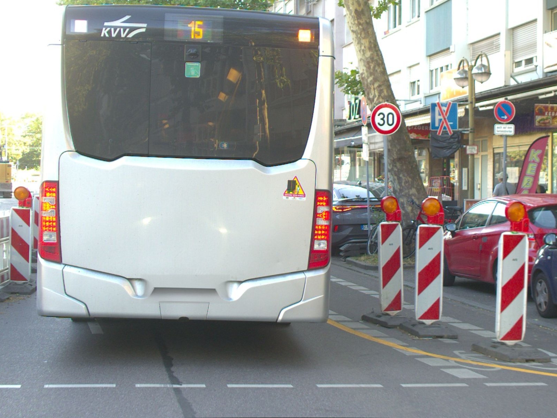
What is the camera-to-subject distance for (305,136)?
986cm

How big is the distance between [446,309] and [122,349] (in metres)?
5.64

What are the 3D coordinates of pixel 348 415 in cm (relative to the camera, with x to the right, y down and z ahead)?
(49, 142, 829)

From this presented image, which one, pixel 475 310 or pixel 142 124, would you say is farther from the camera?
pixel 475 310

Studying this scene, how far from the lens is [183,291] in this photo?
32.0 ft

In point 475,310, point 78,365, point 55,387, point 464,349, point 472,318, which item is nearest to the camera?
point 55,387

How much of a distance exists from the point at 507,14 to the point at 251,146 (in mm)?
25562

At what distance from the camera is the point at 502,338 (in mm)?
12805

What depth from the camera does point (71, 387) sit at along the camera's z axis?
927cm

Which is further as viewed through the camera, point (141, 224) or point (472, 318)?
point (472, 318)

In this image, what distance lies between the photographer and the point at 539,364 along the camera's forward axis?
1099cm

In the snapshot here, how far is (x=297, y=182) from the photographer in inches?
387

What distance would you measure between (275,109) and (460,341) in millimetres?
3951

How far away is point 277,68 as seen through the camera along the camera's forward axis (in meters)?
9.82

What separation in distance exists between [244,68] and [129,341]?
339 cm

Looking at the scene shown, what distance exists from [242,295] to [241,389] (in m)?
0.94

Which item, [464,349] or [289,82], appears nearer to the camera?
[289,82]

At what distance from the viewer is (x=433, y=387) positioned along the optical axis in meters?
9.70

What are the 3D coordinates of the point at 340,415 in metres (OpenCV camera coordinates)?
(0.43, 1.43, 8.33)

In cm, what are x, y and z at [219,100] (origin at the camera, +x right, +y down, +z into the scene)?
(-49, -88, 977)

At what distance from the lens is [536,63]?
1263 inches

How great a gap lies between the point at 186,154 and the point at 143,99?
1.83ft

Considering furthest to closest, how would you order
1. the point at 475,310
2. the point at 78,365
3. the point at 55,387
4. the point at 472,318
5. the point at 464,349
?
the point at 475,310 > the point at 472,318 > the point at 464,349 > the point at 78,365 > the point at 55,387
